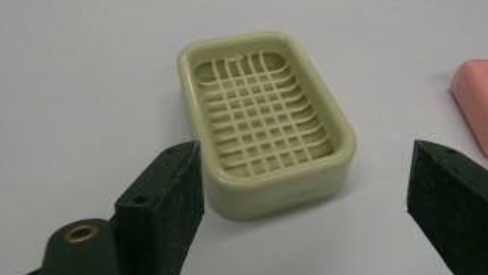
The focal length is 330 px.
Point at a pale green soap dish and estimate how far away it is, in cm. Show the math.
Location: (272, 132)
Edge pixels: (196, 137), (335, 105)
Span in pixels = sqrt((335 - 196)**2 + (137 - 105)**2) = 143 px
Real span ~ 8.3 cm
Distance = focal length * real span / span in pixels = 330 * 8.3 / 143 = 19.2 cm
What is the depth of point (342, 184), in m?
0.193
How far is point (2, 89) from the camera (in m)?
0.234
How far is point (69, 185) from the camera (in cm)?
19.0
